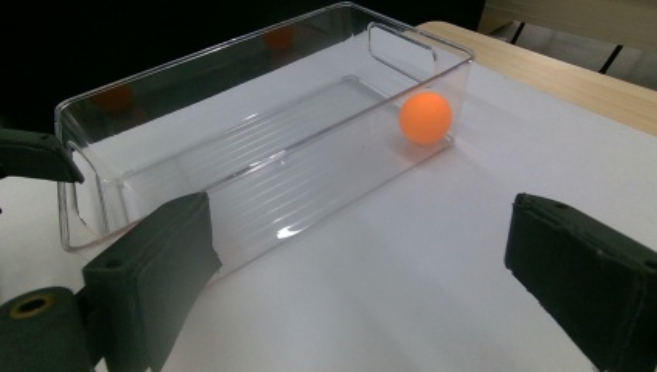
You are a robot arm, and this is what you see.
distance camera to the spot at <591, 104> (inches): 13
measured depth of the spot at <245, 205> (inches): 7
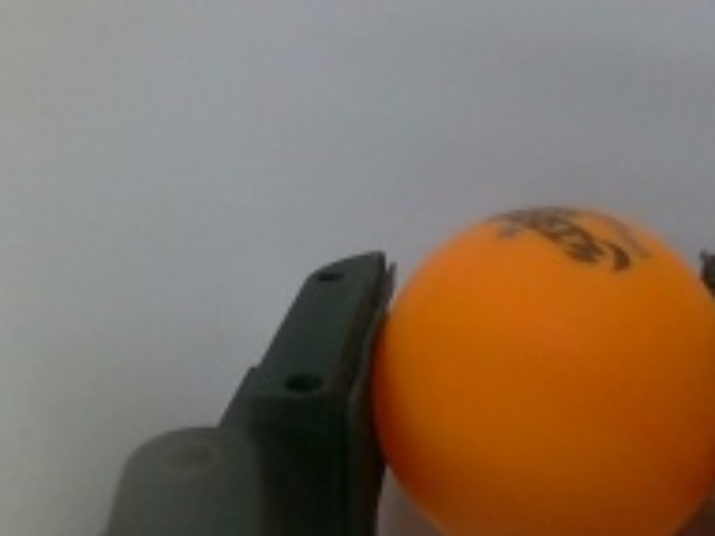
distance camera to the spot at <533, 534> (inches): 3
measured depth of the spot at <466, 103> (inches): 5
